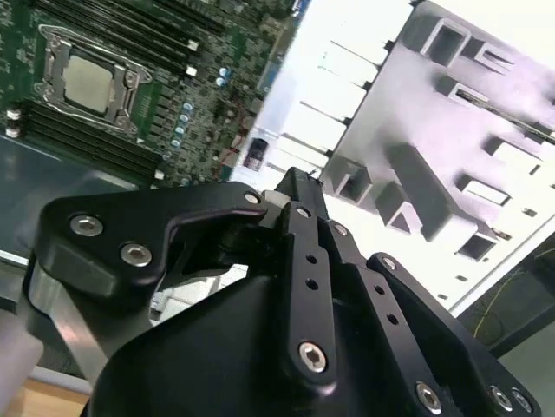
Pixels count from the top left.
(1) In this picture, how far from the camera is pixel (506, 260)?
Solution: about 44.7 centimeters
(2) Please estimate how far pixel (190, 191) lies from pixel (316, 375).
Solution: about 6.3 centimeters
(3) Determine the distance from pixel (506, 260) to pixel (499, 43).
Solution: about 27.7 centimeters
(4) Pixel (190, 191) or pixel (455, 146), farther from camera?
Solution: pixel (455, 146)
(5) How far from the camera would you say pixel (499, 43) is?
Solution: about 30.9 centimeters
